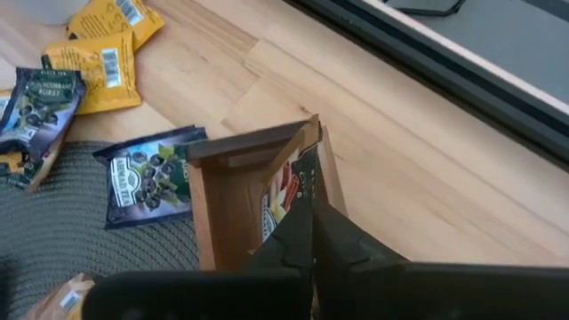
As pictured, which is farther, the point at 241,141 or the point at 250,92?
the point at 250,92

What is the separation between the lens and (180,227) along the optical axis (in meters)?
0.20

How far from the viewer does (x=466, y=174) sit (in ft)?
0.61

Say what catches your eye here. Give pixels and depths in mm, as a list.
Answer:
- tea packet (289, 191): 118 mm

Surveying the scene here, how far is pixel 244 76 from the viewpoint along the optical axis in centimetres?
22.0

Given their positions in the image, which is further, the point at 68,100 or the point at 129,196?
the point at 68,100

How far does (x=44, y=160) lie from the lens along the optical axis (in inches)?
8.50

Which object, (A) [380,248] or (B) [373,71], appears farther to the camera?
(B) [373,71]

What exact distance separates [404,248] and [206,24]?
22.4 cm

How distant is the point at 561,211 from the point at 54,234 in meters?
0.34

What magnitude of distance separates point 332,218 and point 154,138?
16.0cm

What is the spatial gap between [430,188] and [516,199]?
5.2 cm

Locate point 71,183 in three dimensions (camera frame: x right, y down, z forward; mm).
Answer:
(-160, 17, 217)

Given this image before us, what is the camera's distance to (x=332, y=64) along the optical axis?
214 mm

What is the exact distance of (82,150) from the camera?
0.22 meters

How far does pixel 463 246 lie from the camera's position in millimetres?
178

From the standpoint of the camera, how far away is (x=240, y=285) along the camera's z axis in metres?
0.03

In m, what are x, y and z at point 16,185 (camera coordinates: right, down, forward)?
(-0.205, 0.018, 0.220)
